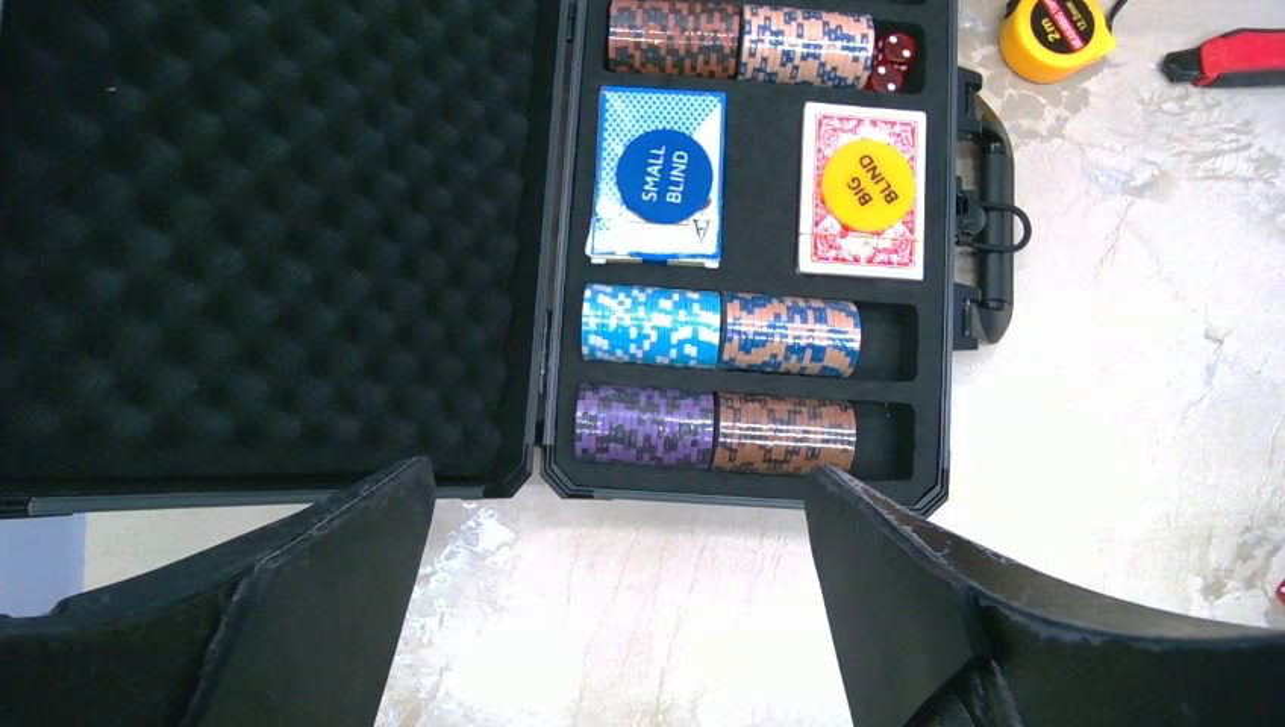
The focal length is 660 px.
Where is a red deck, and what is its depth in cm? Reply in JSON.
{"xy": [861, 250], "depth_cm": 33.7}
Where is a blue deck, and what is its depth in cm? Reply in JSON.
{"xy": [655, 227], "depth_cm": 33.1}
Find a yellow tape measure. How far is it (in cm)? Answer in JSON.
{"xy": [1056, 34], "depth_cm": 39.4}
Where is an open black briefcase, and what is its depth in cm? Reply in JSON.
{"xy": [935, 227], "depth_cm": 34.6}
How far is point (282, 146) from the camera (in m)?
0.262
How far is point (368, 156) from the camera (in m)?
0.289
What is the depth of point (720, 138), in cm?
33.7
